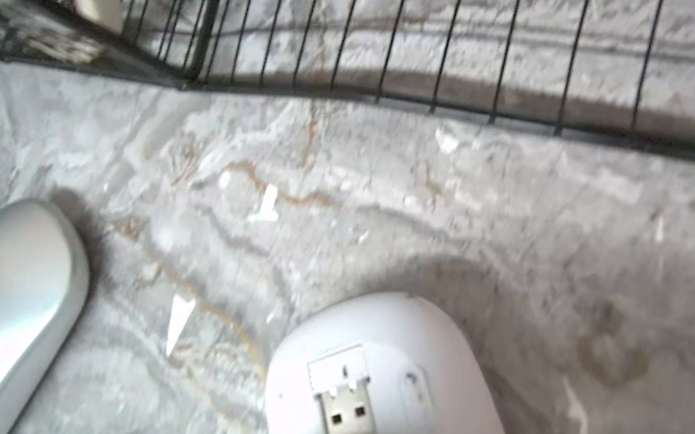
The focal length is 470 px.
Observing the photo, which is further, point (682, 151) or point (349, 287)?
point (349, 287)

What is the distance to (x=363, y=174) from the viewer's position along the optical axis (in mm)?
136

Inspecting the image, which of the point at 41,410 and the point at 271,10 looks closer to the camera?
the point at 271,10

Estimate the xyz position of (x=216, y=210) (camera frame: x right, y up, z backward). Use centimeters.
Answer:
(-4.2, 0.1, -16.4)

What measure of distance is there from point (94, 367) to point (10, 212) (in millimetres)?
63

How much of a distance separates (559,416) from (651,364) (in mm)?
23

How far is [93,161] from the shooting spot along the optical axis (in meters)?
0.203

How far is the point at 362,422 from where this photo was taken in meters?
0.093

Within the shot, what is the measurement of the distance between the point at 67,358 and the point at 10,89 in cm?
12.4

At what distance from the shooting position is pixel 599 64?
0.105 metres

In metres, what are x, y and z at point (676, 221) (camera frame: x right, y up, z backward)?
(0.072, -0.001, -0.091)

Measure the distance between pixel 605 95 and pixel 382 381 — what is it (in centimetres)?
8.0

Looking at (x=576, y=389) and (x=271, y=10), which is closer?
(x=576, y=389)

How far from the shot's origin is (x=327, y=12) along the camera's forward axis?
0.151 m

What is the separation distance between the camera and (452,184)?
0.121 metres

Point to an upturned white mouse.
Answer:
(380, 347)

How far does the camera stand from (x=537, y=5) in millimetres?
115

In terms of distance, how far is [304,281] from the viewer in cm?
14.1
